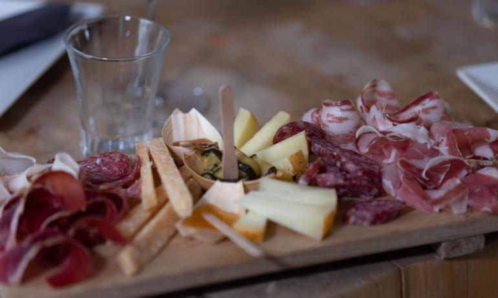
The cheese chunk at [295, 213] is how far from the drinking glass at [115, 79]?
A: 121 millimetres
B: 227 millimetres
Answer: B
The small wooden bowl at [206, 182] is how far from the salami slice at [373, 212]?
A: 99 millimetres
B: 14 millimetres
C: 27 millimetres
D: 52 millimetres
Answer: A
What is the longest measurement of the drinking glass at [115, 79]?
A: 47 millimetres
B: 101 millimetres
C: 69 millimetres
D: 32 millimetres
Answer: B
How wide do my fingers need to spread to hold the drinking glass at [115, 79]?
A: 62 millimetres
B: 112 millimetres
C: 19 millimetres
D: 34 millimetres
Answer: A
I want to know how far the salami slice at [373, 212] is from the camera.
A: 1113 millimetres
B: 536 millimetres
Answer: B
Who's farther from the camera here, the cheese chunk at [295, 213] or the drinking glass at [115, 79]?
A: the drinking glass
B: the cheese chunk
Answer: A
